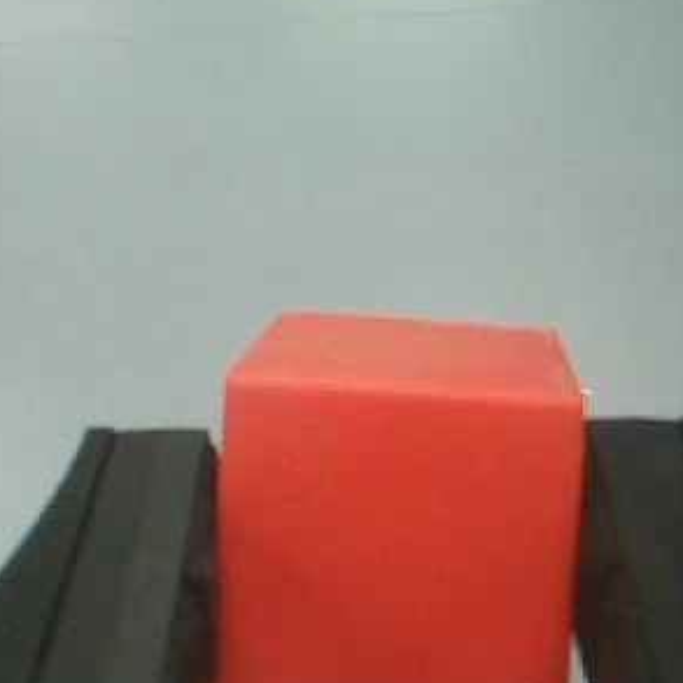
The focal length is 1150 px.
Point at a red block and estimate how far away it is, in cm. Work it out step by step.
Position in the image: (402, 483)
Edge pixels: (220, 514), (576, 540)
Size in pixels = sqrt((576 - 220)^2 + (540 - 514)^2) = 357 px
Physical size: about 3.8 cm
Depth = focal length * physical size / size in pixels = 1150 * 3.8 / 357 = 12.2 cm
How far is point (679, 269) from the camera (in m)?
1.371
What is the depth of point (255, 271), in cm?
141.7
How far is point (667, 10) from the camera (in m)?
1.731
